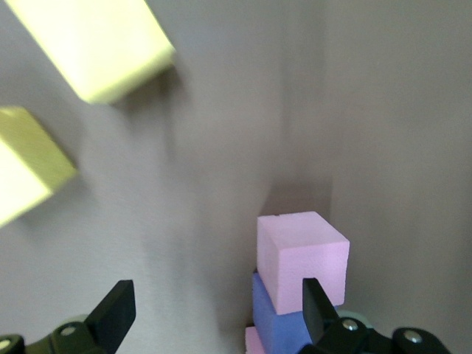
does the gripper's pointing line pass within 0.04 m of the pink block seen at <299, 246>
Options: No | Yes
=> No
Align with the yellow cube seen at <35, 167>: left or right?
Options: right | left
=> left
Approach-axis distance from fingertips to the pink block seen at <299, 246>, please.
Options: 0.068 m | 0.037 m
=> 0.037 m
